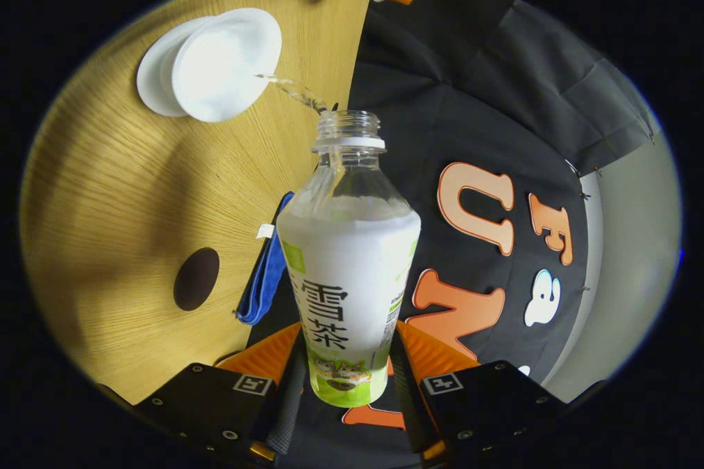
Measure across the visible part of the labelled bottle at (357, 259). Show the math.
True size ≈ 4.6 cm
Endpoints: (281, 243), (407, 271)
Size in the image = √((407 − 281)² + (271 − 243)²) = 129 px
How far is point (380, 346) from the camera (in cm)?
9.4
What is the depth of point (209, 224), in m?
0.20
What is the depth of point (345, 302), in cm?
7.5
